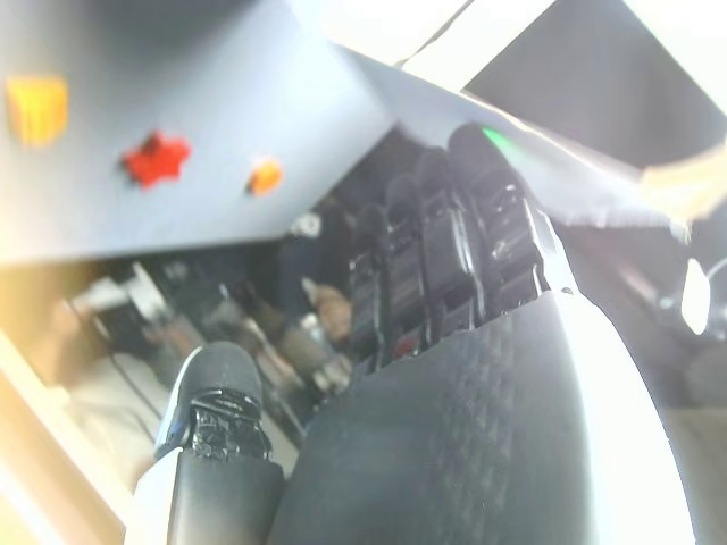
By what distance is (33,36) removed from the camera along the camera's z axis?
0.212 m

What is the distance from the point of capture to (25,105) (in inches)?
9.02

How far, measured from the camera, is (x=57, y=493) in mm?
447

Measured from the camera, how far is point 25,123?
0.775ft
